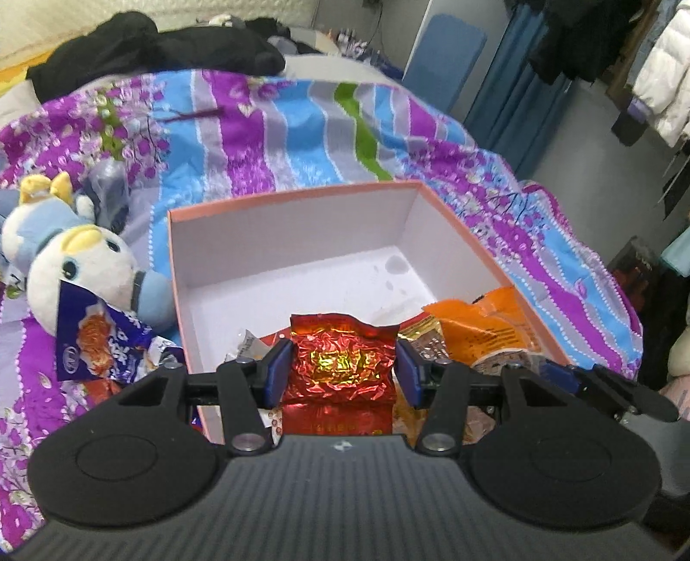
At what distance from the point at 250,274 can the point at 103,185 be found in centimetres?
24.4

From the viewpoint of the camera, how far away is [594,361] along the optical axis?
0.393m

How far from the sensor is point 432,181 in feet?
2.015

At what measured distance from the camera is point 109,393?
233 millimetres

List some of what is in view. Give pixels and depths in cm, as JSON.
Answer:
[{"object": "white-and-blue plush toy", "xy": [73, 268], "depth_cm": 21.8}, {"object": "dark blue snack bag", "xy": [99, 345], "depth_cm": 23.3}, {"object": "crinkled red foil snack packet", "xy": [342, 367], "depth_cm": 14.6}, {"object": "striped purple-and-blue bedspread", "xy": [280, 130], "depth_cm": 52.7}, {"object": "open salmon-pink cardboard box", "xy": [298, 195], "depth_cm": 33.7}]

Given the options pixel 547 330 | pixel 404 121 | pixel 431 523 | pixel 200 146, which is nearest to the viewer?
pixel 431 523

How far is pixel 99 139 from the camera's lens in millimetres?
362

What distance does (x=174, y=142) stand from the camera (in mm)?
431

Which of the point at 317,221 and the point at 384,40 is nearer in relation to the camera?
the point at 317,221

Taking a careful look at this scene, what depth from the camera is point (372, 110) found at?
2.054 ft

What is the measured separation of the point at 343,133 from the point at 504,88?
74.48 inches

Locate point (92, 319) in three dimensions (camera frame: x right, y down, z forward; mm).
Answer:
(-226, 44, 223)

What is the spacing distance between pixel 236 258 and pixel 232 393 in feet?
0.978

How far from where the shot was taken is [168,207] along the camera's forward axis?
1.294ft

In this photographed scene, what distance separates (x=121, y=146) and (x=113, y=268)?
268 mm

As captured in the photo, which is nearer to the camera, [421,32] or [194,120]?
[194,120]

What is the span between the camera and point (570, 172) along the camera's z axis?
1.686m

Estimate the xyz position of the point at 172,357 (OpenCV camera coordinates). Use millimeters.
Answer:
(-139, 70, 229)
